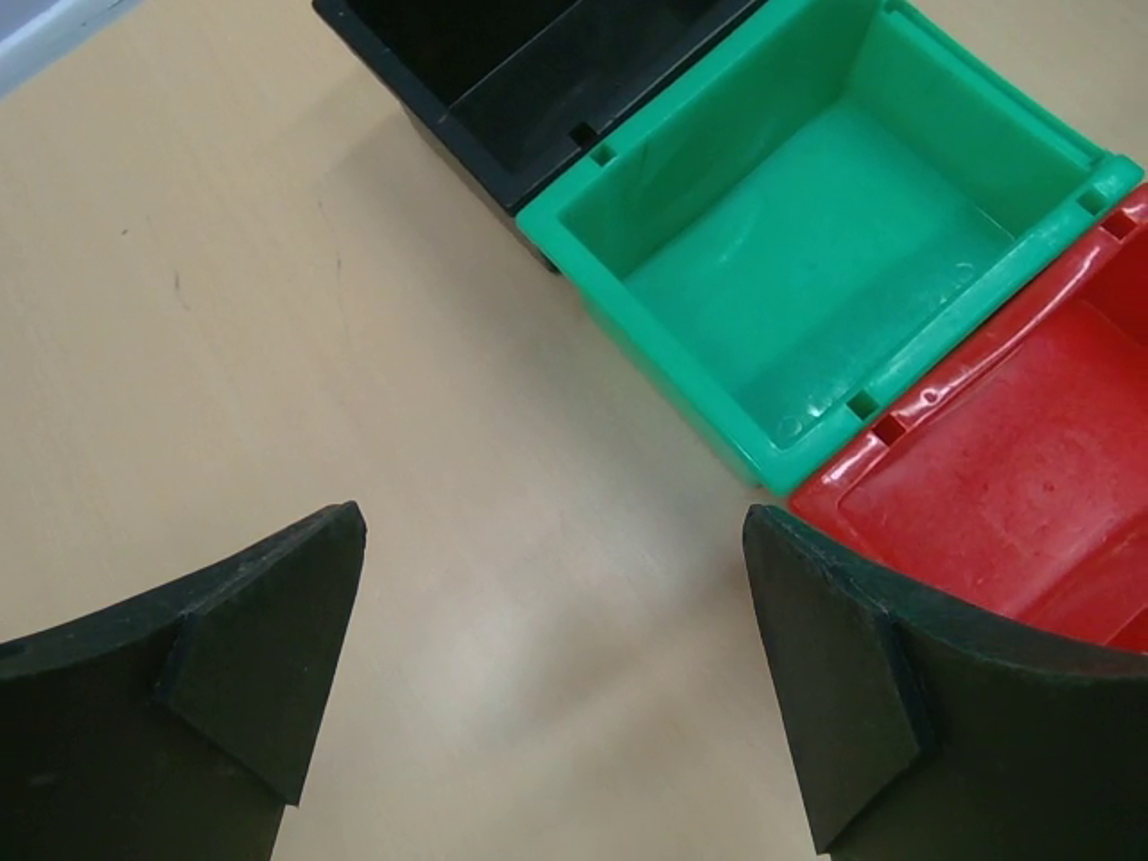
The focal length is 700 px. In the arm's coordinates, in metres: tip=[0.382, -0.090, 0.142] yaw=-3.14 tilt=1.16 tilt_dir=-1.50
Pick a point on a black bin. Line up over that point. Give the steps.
Black bin: at (515, 85)
Spot straight below the gripper: (617, 567)
Gap right in the picture ~ -0.040 m
Gap up in the picture ~ 0.215 m
Picture right, in the arm's axes = (cos(yaw), sin(yaw)) = (cos(-3.14), sin(-3.14)) = (-1.000, -0.002)
Picture up, in the arm's axes = (-sin(yaw), cos(yaw)) = (0.002, -1.000)
Move = gap right * picture right + gap up * picture up = -0.040 * (-1.000, -0.002) + 0.215 * (0.002, -1.000) = (0.040, -0.215) m
Target = tip + move = (0.382, -0.090) + (0.040, -0.215) = (0.422, -0.305) m
Distance to move = sqrt(0.040**2 + (-0.215)**2) = 0.219 m
Lined up to begin with (within 0.02 m)? 0.219 >= 0.02, so no
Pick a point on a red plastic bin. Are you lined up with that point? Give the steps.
Red plastic bin: at (998, 485)
Spot straight below the gripper: (617, 567)
Gap right in the picture ~ 0.141 m
Gap up in the picture ~ 0.027 m
Picture right, in the arm's axes = (cos(yaw), sin(yaw)) = (cos(-3.14), sin(-3.14)) = (-1.000, -0.002)
Picture up, in the arm's axes = (-sin(yaw), cos(yaw)) = (0.002, -1.000)
Move = gap right * picture right + gap up * picture up = 0.141 * (-1.000, -0.002) + 0.027 * (0.002, -1.000) = (-0.141, -0.027) m
Target = tip + move = (0.382, -0.090) + (-0.141, -0.027) = (0.241, -0.117) m
Distance to move = sqrt((-0.141)**2 + (-0.027)**2) = 0.144 m
Lined up (within 0.02 m)? 0.144 >= 0.02, so no
